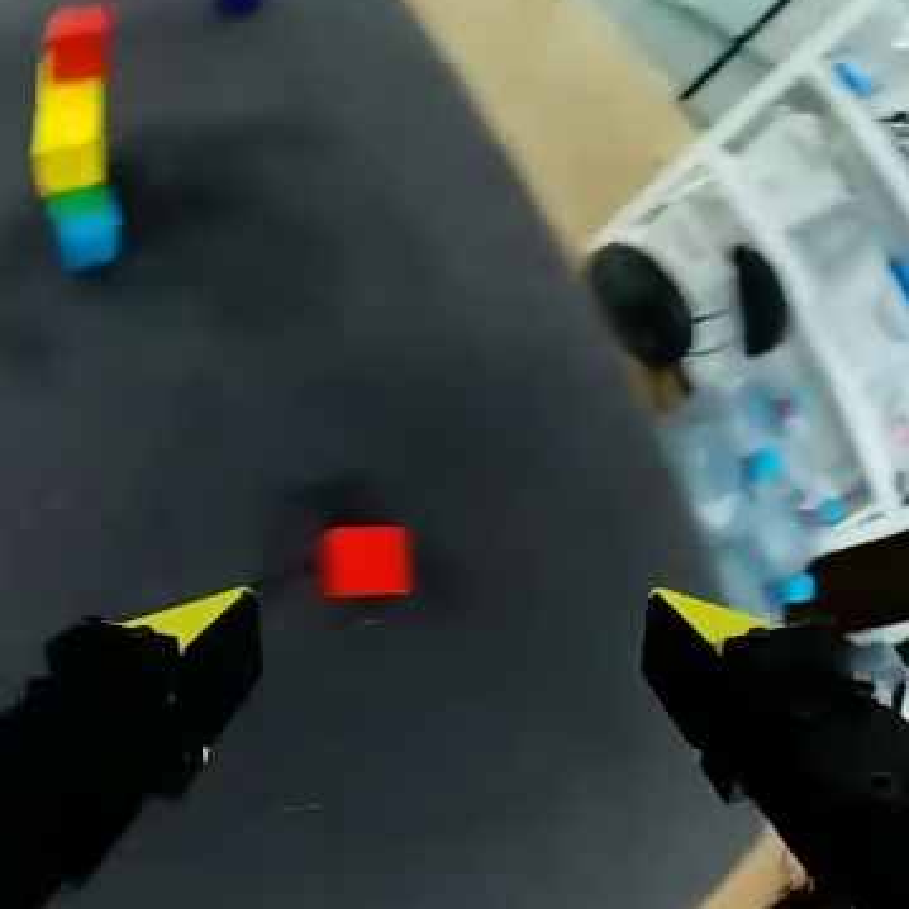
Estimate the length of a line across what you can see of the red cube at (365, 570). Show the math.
Physical size ≈ 3.0 cm
Edge pixels: (365, 527), (365, 596)
Size in pixels = 596 − 527 = 69 px
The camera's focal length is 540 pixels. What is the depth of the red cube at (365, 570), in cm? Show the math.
Distance = focal length × physical size / size in pixels = 540 × 3.0 / 69 = 23.5 cm
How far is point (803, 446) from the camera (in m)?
1.224
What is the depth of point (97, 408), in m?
0.212
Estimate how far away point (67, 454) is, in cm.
19.7
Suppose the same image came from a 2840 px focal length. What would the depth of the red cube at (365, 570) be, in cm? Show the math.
Distance = focal length × physical size / size in pixels = 2840 × 3.0 / 69 = 123.5 cm
